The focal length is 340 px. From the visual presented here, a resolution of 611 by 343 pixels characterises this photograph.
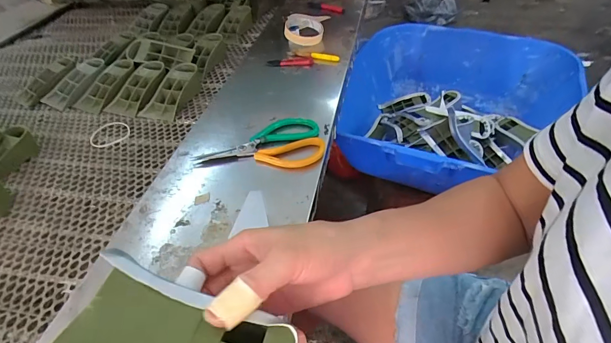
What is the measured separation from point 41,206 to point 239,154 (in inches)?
11.76

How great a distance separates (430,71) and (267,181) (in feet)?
2.532

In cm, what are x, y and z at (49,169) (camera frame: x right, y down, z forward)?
(-42.3, -0.3, 56.0)

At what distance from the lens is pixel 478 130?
766 millimetres

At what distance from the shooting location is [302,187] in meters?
0.456

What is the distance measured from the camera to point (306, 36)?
30.27 inches

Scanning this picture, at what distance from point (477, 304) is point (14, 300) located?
55.7cm

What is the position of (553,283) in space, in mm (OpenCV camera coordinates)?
(142, 64, 196)

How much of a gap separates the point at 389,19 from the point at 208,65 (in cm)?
171.0

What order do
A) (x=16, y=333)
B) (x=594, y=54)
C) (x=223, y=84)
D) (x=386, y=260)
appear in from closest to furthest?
(x=386, y=260)
(x=16, y=333)
(x=223, y=84)
(x=594, y=54)

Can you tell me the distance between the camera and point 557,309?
188mm

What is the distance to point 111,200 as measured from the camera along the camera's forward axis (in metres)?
0.498

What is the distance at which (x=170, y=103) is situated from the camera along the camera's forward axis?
2.145ft

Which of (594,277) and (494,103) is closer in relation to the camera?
(594,277)

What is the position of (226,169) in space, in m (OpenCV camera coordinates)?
(-0.115, -0.003, 0.492)

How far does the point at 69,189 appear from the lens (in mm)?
526

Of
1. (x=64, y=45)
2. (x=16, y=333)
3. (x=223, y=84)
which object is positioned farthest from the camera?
(x=64, y=45)

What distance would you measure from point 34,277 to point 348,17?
2.711ft

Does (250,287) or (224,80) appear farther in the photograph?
(224,80)

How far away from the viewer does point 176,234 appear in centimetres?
41.4

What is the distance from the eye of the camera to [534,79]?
2.947 ft

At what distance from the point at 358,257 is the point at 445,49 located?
0.936 m
